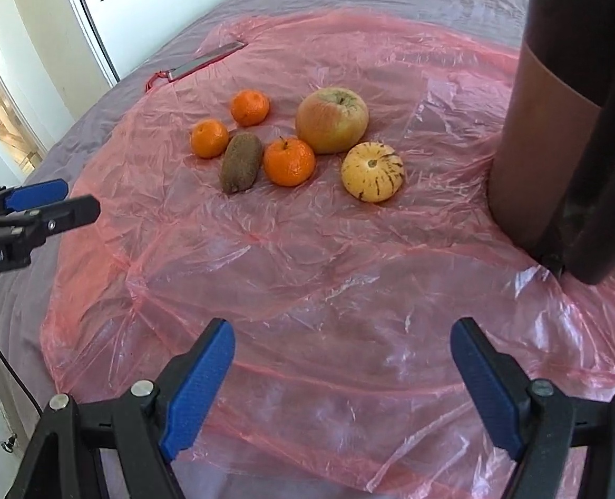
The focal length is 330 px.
Operator: Please verify whether the lens is less than 30 centimetres from the surface at x=223, y=115.
Robot: No
Operator: Could you tell me how far apart the surface at x=440, y=440 and the surface at x=129, y=130 really are? (Unit: cm) Round it.
Robot: 52 centimetres
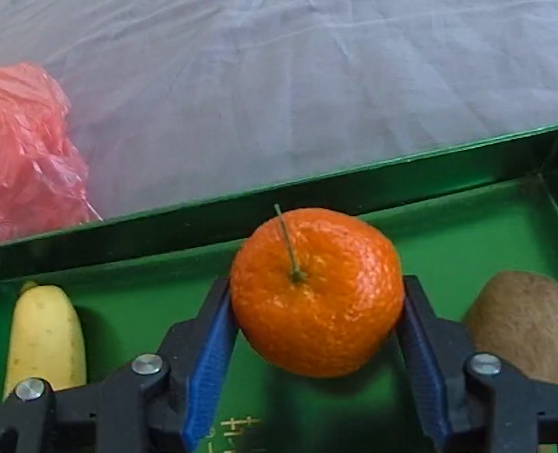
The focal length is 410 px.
Operator: Please verify whether the lens is less than 8 centimetres from the surface at x=551, y=206.
Robot: No
Operator: Could you tell me how far apart the surface at x=88, y=74 and the surface at x=181, y=400 really are? (Unit: cm) Round it.
Robot: 27 centimetres
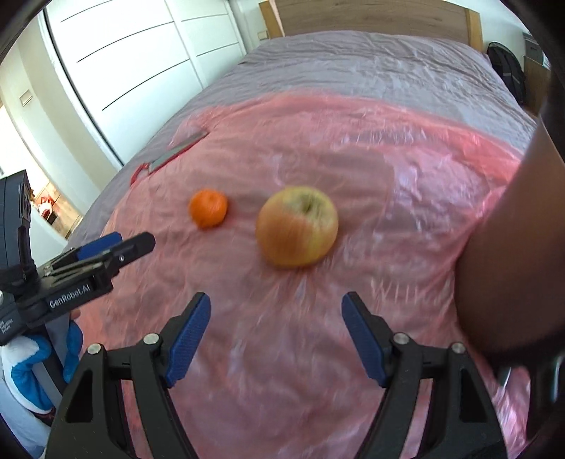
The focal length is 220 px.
Operator: Please verify whether the lens is less than 70 centimetres from the surface at x=106, y=197.
Robot: Yes
Operator: Could you tell me how far apart the surface at x=106, y=197 and the surface at x=301, y=135 really are? (Unit: cm) Round it.
Robot: 48 centimetres
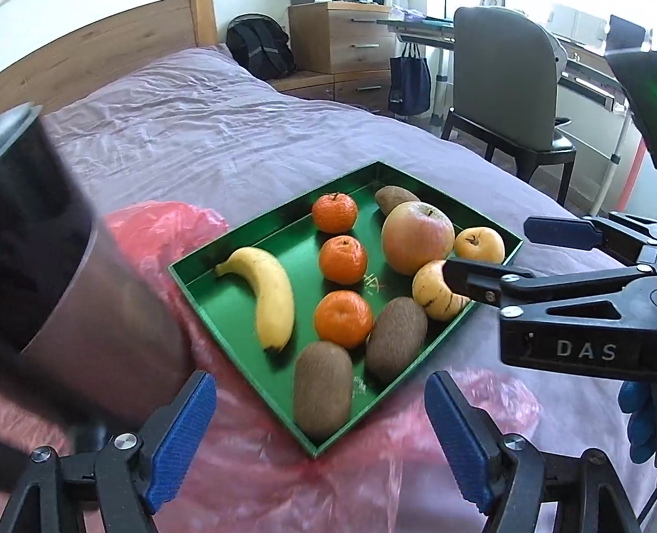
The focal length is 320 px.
Operator: Please verify whether the lens is less than 4 centimetres from the surface at x=124, y=459.
Robot: No
Operator: Could you tell me how far apart the surface at x=173, y=66 and the surface at x=213, y=206 really are? (Unit: cm) Round it.
Robot: 113 centimetres
